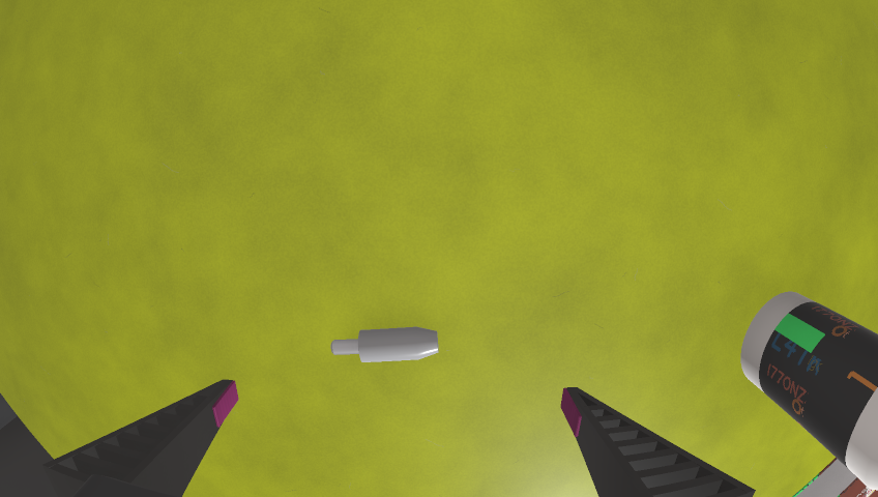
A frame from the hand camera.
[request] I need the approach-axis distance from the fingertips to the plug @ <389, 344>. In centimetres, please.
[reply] approximately 1.7 centimetres
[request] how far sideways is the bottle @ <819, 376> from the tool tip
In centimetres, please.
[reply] right by 15.0 centimetres
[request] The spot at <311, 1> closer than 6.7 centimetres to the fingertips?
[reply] no
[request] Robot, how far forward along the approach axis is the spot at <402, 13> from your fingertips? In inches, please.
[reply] approximately 1.1 inches
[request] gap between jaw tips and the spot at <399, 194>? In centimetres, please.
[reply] approximately 6.8 centimetres
